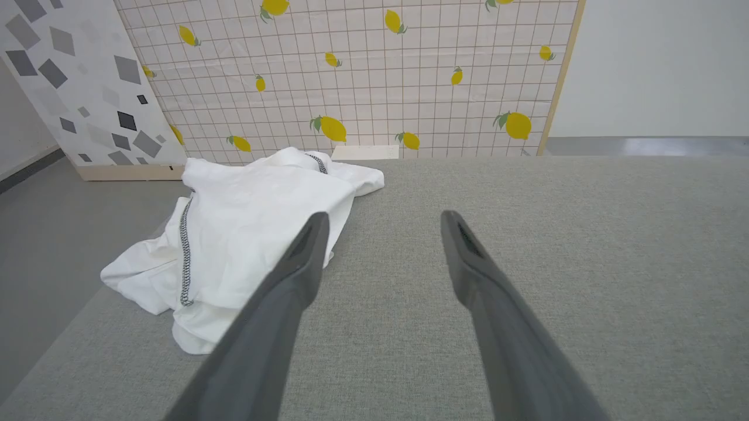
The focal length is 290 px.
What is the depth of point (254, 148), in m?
1.017
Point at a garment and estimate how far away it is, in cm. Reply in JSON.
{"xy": [245, 234], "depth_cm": 22.1}
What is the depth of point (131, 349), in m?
0.228
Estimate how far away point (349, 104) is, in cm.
89.3
